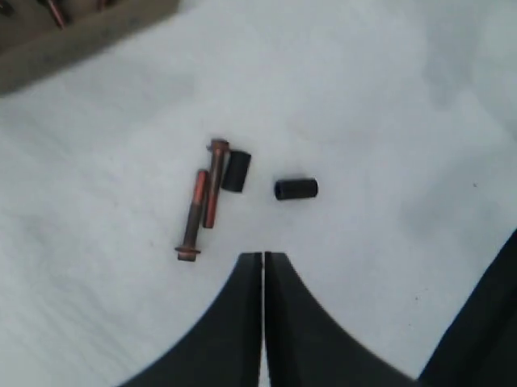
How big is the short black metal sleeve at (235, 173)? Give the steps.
Real span ~ 3.3 cm
Edges: (231, 191), (242, 151)
Span in pixels = sqrt((242 - 231)**2 + (191 - 151)**2) = 41 px
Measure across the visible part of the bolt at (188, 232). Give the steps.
Real span ~ 5.8 cm
Edges: (186, 260), (194, 184)
Span in pixels = sqrt((194 - 186)**2 + (260 - 184)**2) = 76 px
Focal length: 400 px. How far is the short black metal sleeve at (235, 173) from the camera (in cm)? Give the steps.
Distance = focal length * real span / span in pixels = 400 * 3.3 / 41 = 32.2 cm
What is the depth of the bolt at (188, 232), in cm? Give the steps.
Distance = focal length * real span / span in pixels = 400 * 5.8 / 76 = 30.5 cm
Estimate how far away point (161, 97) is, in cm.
31.7
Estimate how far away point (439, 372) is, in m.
0.374
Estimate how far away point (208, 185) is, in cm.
31.5
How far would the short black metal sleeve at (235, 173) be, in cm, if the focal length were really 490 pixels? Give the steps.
Distance = focal length * real span / span in pixels = 490 * 3.3 / 41 = 39.4 cm
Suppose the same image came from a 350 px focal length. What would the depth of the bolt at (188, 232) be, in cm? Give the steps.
Distance = focal length * real span / span in pixels = 350 * 5.8 / 76 = 26.7 cm
